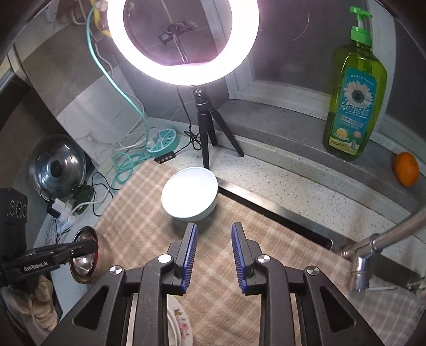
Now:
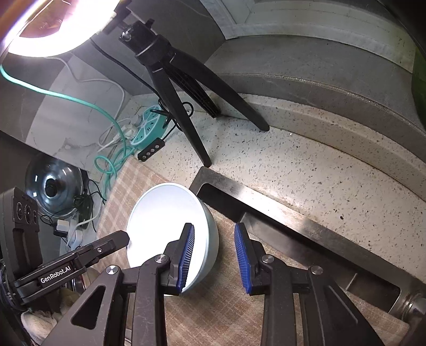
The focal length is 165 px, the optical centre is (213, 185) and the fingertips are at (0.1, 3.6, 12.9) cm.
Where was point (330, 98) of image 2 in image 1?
[275, 140]
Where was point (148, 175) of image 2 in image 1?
[166, 171]
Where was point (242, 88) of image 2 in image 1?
[233, 131]
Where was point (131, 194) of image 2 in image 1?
[150, 182]
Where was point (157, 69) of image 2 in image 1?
[204, 114]
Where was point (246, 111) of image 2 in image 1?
[234, 143]
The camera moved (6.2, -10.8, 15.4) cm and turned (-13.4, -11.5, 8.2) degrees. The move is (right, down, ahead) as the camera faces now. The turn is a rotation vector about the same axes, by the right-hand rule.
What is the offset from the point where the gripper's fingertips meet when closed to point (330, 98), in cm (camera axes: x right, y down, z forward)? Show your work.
Same point in image 1: (275, 140)
Lens distortion: too large to triangulate
Depth by eye ≈ 11.5 cm
Right of the camera ≈ 11.5 cm
Down from the camera ≈ -8.5 cm
From the fingertips = (right, down, depth) - fingertips = (11.5, -8.5, 11.5) - (0.1, 3.6, 12.9) = (11.4, -12.1, -1.4) cm
Would the fingertips close on that exact spot? no
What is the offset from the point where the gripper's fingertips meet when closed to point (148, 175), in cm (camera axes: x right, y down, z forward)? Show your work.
Same point in image 1: (166, 171)
Lens distortion: small
With the camera's turn undone = (166, 171) rotated by (13.4, 11.5, -8.2) degrees = (195, 137)
Parallax in x = 195 - 148 = 47 px
Pixels from centre = 195 - 213 = -18 px
Depth = (focal length * move right - pixels from centre * move ahead) / parallax = (165 * 6.2 - (-18) * 15.4) / 47 = (1023 - (-277.2)) / 47 = 1300.2 / 47 = 27.7 cm
Right of the camera ≈ -11.7 cm
Down from the camera ≈ -1.7 cm
From the fingertips = (right, down, depth) - fingertips = (-11.7, -1.7, 27.7) - (0.1, 3.6, 12.9) = (-11.8, -5.3, 14.8) cm
Would the fingertips close on that exact spot? no
